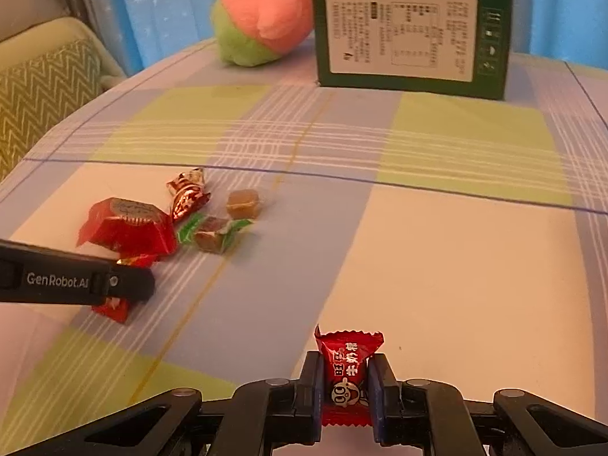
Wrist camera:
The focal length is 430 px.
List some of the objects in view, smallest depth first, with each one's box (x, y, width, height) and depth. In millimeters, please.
- green wrapped candy: [177, 213, 75, 41]; 259 mm
- brown candy: [226, 189, 35, 31]; 286 mm

